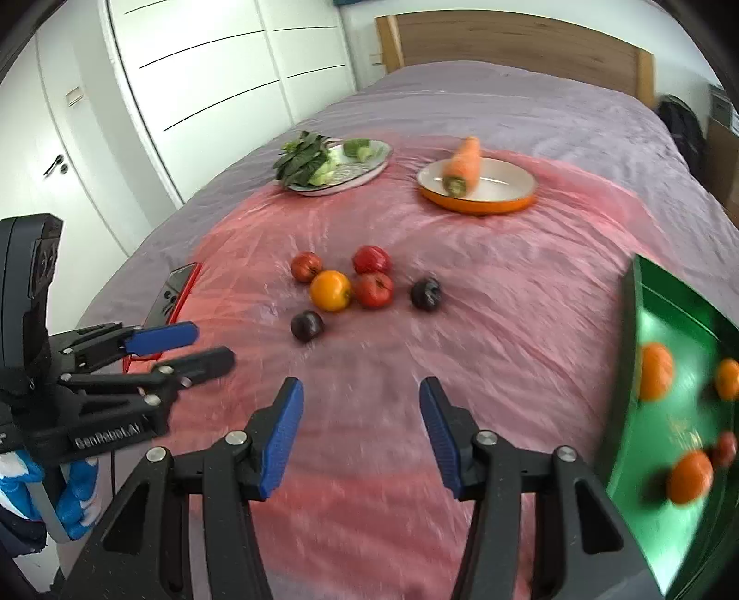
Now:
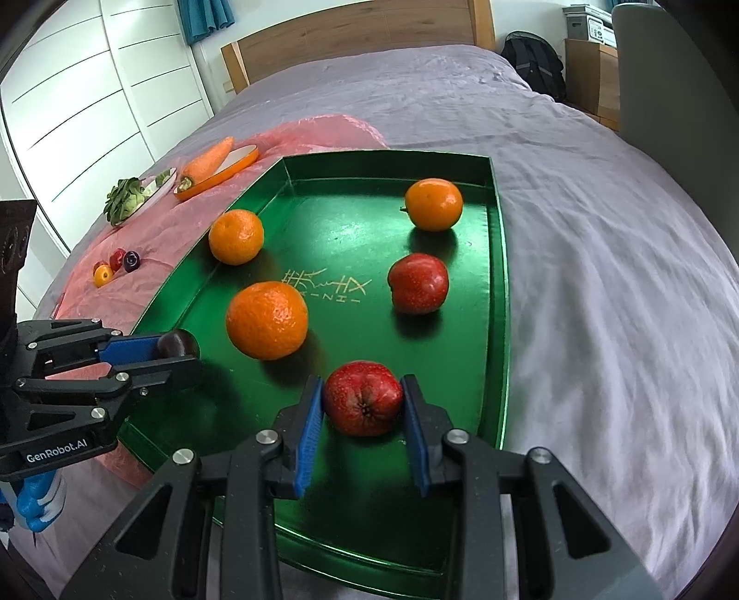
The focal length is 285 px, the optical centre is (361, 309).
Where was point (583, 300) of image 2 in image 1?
out of view
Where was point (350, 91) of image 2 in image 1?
[556, 122]
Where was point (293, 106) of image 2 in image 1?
[500, 115]
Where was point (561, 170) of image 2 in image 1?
out of view
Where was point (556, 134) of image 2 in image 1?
out of view
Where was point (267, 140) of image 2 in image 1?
[539, 171]
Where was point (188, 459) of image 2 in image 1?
on the gripper
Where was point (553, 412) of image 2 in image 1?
out of view
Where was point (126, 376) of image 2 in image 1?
on the gripper
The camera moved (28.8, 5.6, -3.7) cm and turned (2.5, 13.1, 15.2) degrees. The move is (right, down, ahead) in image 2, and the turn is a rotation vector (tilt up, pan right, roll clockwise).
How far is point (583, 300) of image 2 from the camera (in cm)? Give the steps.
Match in image 1: out of view, so can't triangulate
Depth ≈ 12.8 cm
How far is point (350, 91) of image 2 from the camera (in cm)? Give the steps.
Match in image 1: (556, 122)
Lens distortion: too large to triangulate
Depth ≈ 66.8 cm
